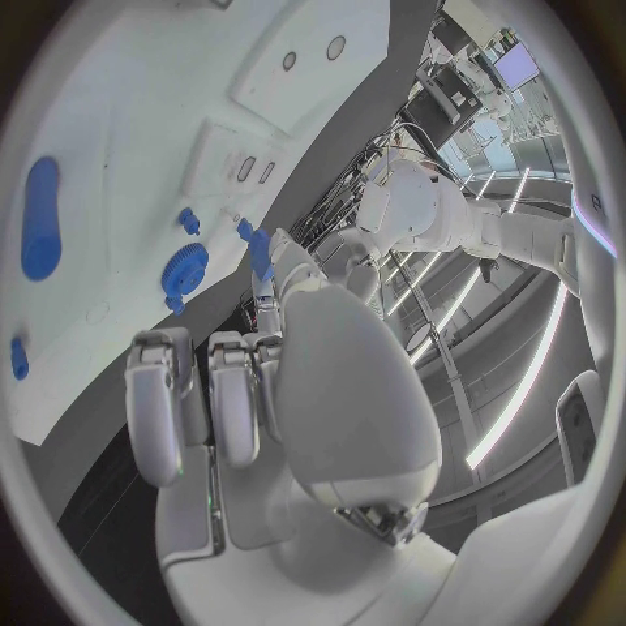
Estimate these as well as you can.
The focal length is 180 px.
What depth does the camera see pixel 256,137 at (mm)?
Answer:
118
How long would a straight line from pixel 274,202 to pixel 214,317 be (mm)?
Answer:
325
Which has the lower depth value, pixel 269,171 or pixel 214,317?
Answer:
pixel 269,171
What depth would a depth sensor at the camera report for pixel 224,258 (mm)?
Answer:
261
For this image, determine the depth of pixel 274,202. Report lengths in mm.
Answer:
278
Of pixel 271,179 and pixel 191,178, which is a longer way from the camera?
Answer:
pixel 271,179
